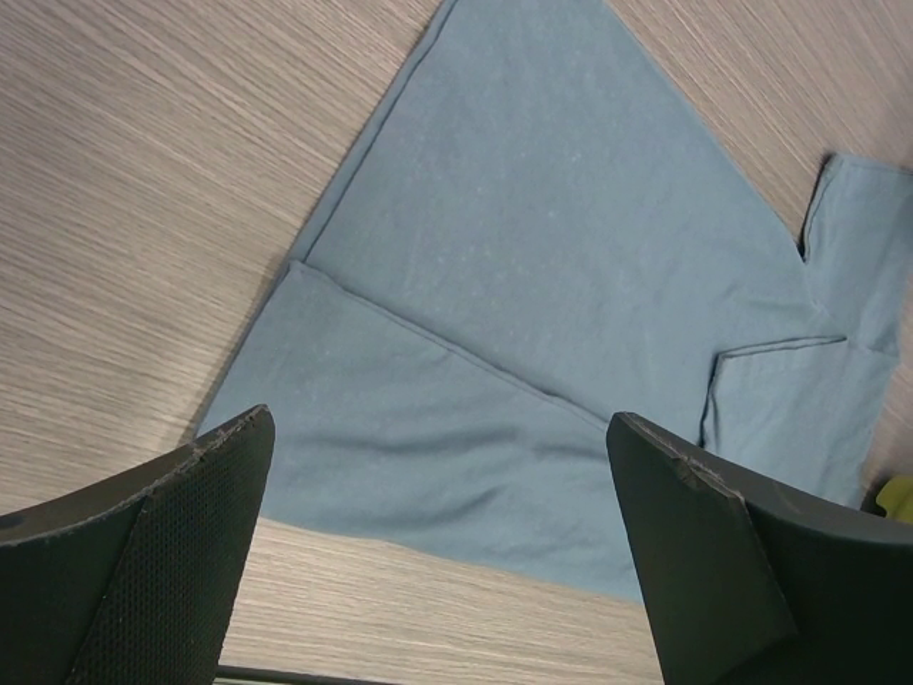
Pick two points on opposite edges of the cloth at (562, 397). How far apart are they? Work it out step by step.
True size ~ 35.2 cm
Edge pixels: (477, 562), (703, 126)
Size in the image = sqrt((703 - 477)**2 + (562 - 126)**2) = 491 px
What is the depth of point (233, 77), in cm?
25.8
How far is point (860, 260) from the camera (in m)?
0.55
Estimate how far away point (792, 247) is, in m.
0.48
